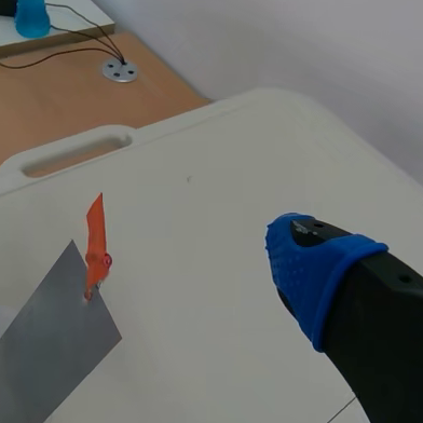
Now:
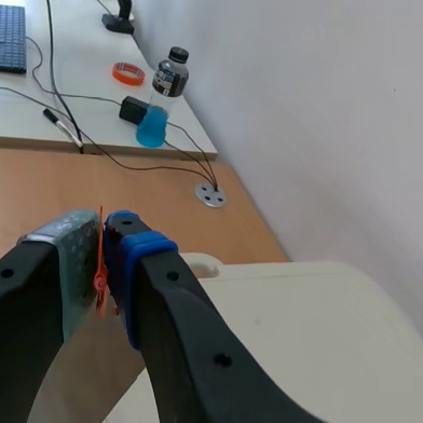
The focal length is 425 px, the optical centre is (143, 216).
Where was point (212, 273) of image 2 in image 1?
[124, 142]
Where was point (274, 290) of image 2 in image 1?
[198, 139]
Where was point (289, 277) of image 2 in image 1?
[212, 120]
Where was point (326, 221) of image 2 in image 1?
[244, 57]
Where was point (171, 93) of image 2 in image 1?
out of view
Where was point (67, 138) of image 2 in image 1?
out of view
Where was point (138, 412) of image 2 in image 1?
hidden
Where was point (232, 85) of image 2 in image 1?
out of view
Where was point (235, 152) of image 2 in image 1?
[132, 15]
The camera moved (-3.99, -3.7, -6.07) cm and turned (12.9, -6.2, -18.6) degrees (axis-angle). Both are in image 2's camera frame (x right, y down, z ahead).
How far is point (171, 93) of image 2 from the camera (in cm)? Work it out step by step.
Match in image 1: out of view, so can't triangulate
Estimated depth ≈ 86.8 cm
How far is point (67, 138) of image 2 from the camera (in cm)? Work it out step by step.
Match in image 1: out of view, so can't triangulate
Estimated depth ≈ 88.5 cm
